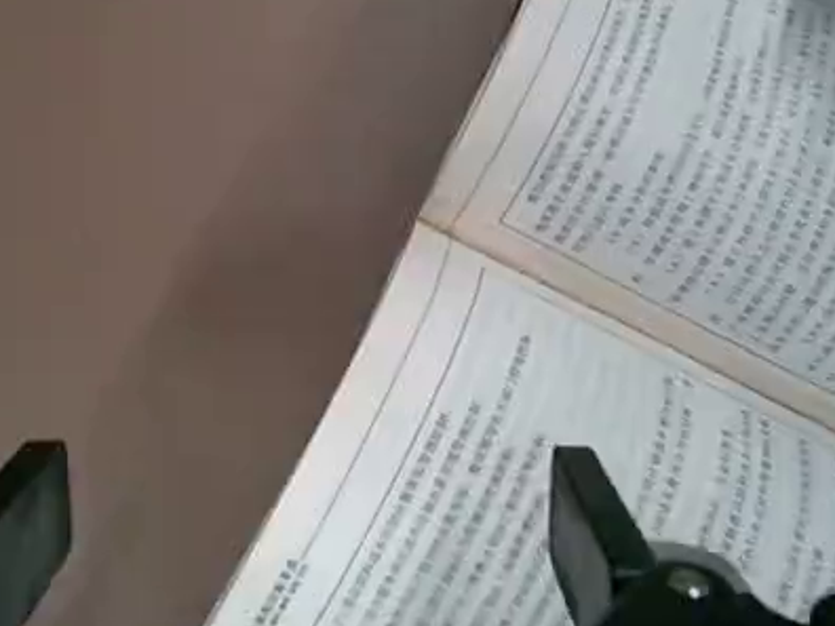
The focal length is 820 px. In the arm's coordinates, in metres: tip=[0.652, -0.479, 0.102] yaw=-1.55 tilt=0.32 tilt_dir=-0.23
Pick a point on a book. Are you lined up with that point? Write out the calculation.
Book: at (692, 308)
Spot straight below the gripper: (311, 425)
Error right in the image ~ 0.117 m
Error up in the image ~ 0.033 m
Image right, in the arm's axes = (cos(yaw), sin(yaw)) = (cos(-1.55), sin(-1.55)) = (0.021, -1.000)
Image up, in the arm's axes = (-sin(yaw), cos(yaw)) = (1.000, 0.021)
Move = error right * image right + error up * image up = 0.117 * (0.021, -1.000) + 0.033 * (1.000, 0.021) = (0.035, -0.116) m
Target = tip + move = (0.652, -0.479) + (0.035, -0.116) = (0.687, -0.595) m
Distance to move = sqrt(0.035**2 + (-0.116)**2) = 0.121 m
Lined up (within 0.02 m)? 0.121 >= 0.02, so no
